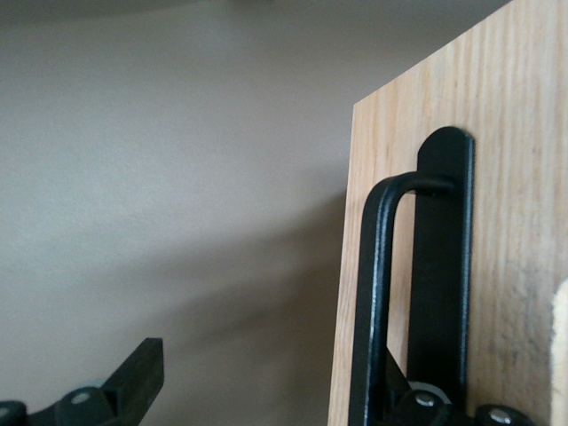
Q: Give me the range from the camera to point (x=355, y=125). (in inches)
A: Roughly 8.8 in.
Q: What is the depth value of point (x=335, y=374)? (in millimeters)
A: About 207 mm from the camera.
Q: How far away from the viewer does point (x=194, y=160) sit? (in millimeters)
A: It's 346 mm away.
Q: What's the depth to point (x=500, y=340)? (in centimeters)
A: Point (x=500, y=340) sits about 11.6 cm away.
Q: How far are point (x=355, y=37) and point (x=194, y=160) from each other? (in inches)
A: About 9.6 in, straight-line.
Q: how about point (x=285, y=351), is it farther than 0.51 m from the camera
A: no
